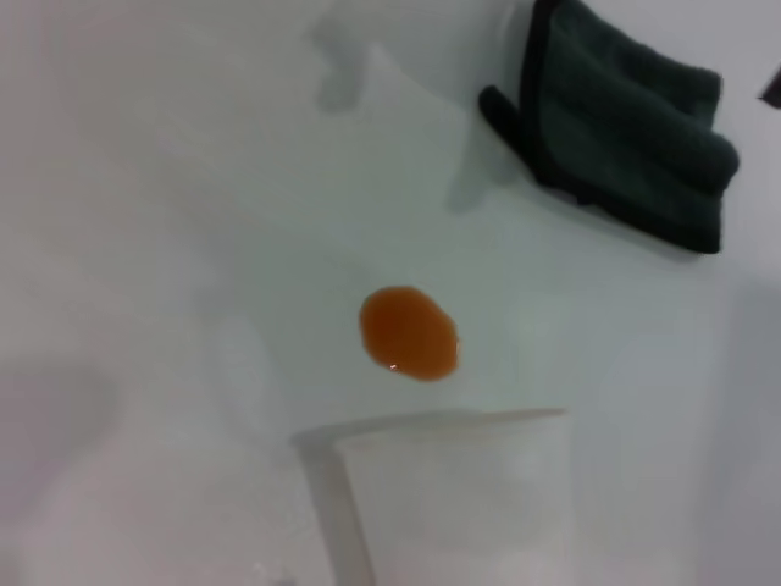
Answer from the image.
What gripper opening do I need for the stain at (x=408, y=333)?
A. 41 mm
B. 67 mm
A
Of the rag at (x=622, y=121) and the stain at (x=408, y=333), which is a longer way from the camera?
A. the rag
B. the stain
A
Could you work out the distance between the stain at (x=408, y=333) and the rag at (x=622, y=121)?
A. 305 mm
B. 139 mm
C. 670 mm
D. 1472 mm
B
